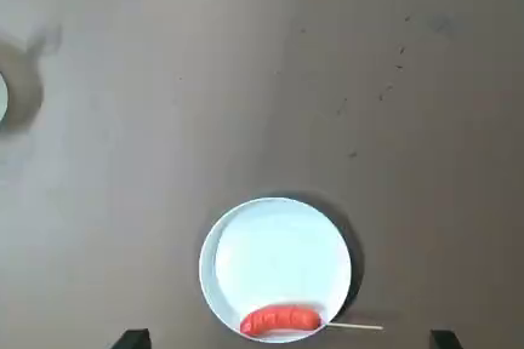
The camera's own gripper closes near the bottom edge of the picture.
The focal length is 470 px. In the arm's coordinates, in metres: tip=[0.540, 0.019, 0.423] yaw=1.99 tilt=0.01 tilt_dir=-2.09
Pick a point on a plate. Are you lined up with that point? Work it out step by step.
Plate: at (273, 252)
Where the gripper would land: (315, 177)
Offset right in the picture ≈ -0.052 m
Offset up in the picture ≈ -0.092 m
Picture right, in the arm's axes = (cos(yaw), sin(yaw)) = (cos(1.99), sin(1.99)) = (-0.407, 0.913)
Picture up, in the arm's axes = (-sin(yaw), cos(yaw)) = (-0.913, -0.407)
Move = offset right * picture right + offset up * picture up = -0.052 * (-0.407, 0.913) + (-0.092) * (-0.913, -0.407) = (0.105, -0.010) m
Goal = tip + move = (0.540, 0.019) + (0.105, -0.010) = (0.645, 0.009) m
Length of the move = sqrt(0.105^2 + (-0.010)^2) = 0.105 m
Lined up (within 0.02 m)? 0.105 >= 0.02, so no
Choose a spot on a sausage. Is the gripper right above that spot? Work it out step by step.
Sausage: at (267, 319)
Where the gripper would land: (315, 177)
Offset right in the picture ≈ -0.058 m
Offset up in the picture ≈ -0.169 m
Picture right, in the arm's axes = (cos(yaw), sin(yaw)) = (cos(1.99), sin(1.99)) = (-0.407, 0.913)
Picture up, in the arm's axes = (-sin(yaw), cos(yaw)) = (-0.913, -0.407)
Move = offset right * picture right + offset up * picture up = -0.058 * (-0.407, 0.913) + (-0.169) * (-0.913, -0.407) = (0.178, 0.016) m
Goal = tip + move = (0.540, 0.019) + (0.178, 0.016) = (0.718, 0.035) m
Length of the move = sqrt(0.178^2 + 0.016^2) = 0.179 m
Lined up (within 0.02 m)? 0.179 >= 0.02, so no
